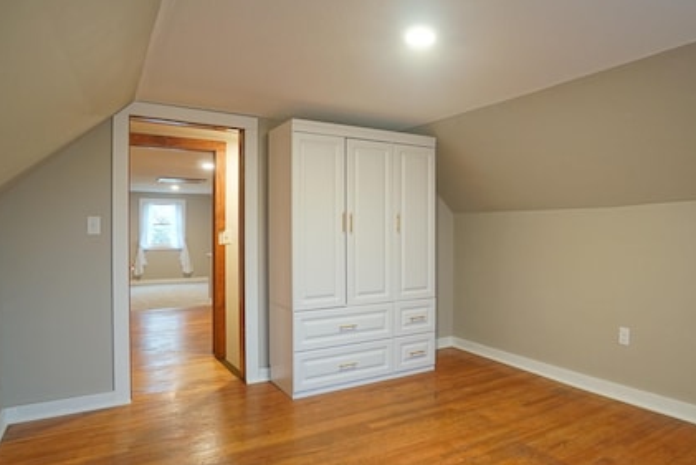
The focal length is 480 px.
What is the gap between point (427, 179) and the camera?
4.06m

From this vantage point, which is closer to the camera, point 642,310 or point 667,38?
point 667,38

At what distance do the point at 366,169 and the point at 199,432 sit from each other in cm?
212

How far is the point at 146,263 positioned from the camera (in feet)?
37.5

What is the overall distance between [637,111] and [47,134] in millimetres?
3159

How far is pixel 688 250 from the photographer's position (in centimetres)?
288

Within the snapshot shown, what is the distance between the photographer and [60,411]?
3428 mm

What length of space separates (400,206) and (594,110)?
167 centimetres

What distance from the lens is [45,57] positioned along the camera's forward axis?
5.79ft

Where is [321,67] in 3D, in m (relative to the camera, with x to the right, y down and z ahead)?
(-0.13, -0.92, 2.71)

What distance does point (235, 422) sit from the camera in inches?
126

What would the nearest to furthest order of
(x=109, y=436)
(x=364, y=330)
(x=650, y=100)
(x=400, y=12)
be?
(x=400, y=12) < (x=650, y=100) < (x=109, y=436) < (x=364, y=330)

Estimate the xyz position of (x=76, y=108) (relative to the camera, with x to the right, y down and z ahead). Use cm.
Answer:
(-133, -62, 262)

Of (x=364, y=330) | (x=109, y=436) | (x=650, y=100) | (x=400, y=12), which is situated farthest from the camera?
(x=364, y=330)

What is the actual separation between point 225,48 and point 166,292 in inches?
332

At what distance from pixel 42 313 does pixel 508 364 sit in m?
3.54

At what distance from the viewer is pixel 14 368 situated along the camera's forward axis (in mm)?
3333

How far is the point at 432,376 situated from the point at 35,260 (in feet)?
9.58

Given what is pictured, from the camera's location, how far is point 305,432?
9.81 ft

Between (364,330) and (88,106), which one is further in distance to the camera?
(364,330)

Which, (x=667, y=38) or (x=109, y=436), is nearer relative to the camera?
(x=667, y=38)

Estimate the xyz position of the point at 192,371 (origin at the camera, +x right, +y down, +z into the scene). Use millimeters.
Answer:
(-1314, 1204, 4438)

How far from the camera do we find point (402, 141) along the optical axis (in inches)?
154
